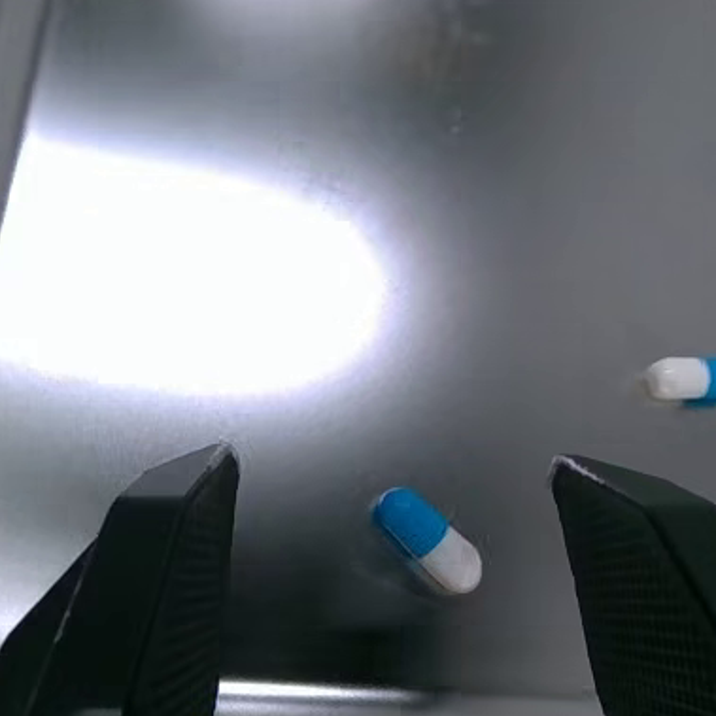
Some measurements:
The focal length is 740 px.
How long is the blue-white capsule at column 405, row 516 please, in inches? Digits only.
0.8
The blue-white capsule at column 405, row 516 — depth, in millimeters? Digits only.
121
